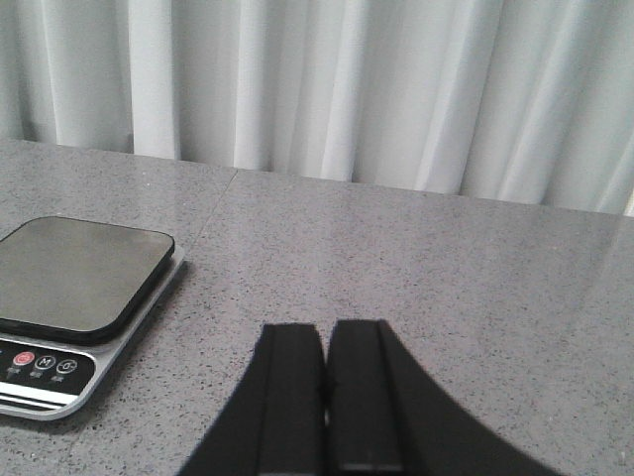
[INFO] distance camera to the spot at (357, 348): 3.9 inches.
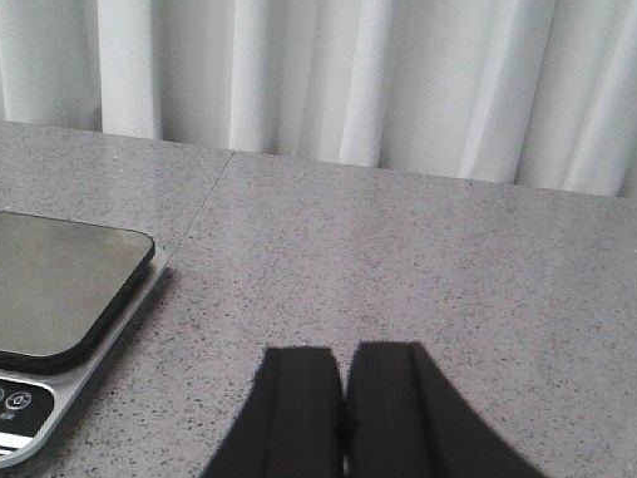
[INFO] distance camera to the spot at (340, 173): 27.0 inches.
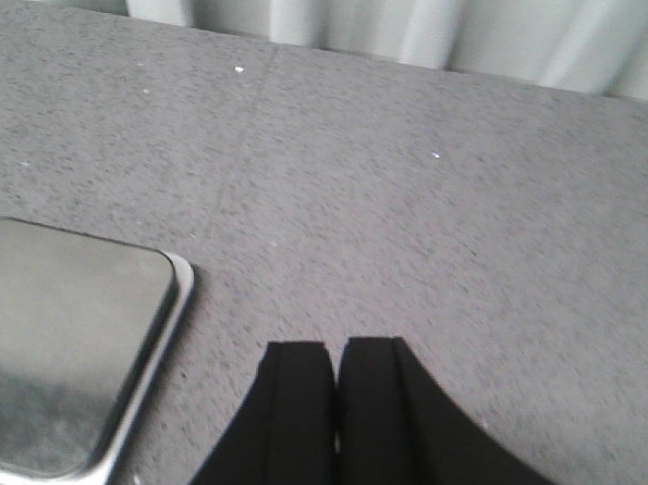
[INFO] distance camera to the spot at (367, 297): 14.9 inches.
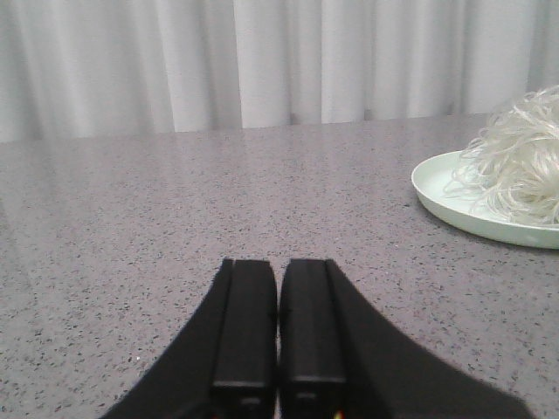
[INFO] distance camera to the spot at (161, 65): 27.7 inches.
